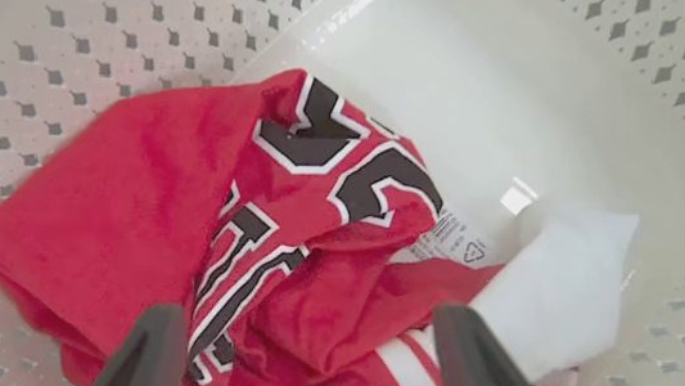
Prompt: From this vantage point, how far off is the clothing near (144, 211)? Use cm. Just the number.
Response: 19.8

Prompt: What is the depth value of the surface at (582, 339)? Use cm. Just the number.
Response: 21.5

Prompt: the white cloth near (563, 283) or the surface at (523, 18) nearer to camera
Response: white cloth near (563, 283)

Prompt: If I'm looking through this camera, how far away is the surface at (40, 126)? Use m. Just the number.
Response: 0.185

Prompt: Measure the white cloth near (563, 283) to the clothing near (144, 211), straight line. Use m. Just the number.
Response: 0.140

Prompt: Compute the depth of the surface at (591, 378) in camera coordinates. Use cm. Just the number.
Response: 23.3

